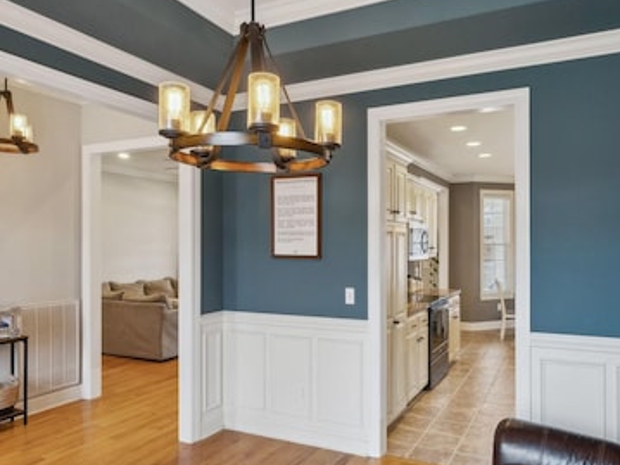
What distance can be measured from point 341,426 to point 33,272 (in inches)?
123

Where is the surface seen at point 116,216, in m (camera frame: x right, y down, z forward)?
(-3.10, -0.23, 8.51)

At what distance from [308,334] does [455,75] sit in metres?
2.07

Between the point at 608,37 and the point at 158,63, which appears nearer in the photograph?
the point at 608,37

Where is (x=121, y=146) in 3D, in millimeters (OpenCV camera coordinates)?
(-1646, -752, 4682)

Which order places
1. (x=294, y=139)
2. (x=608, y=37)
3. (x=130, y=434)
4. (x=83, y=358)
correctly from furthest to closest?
(x=83, y=358)
(x=130, y=434)
(x=608, y=37)
(x=294, y=139)

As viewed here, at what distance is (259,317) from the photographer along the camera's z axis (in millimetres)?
3913

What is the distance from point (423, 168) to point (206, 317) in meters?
4.49

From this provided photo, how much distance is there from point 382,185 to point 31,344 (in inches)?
135

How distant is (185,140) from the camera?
1863 mm

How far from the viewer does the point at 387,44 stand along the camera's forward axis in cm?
298

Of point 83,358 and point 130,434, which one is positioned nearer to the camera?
point 130,434

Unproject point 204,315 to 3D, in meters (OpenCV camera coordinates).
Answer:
(-0.79, 0.64, 3.86)

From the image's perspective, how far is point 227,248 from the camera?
13.4 ft

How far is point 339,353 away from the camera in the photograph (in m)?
3.57

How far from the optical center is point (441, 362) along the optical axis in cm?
539

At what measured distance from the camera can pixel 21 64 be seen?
2.80 m

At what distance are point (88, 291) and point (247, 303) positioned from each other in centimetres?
193

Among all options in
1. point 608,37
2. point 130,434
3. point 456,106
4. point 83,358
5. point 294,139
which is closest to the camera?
point 294,139

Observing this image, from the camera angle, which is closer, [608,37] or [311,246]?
[608,37]

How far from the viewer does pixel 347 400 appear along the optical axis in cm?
353

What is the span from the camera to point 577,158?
2.82m

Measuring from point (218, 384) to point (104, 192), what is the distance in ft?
17.7
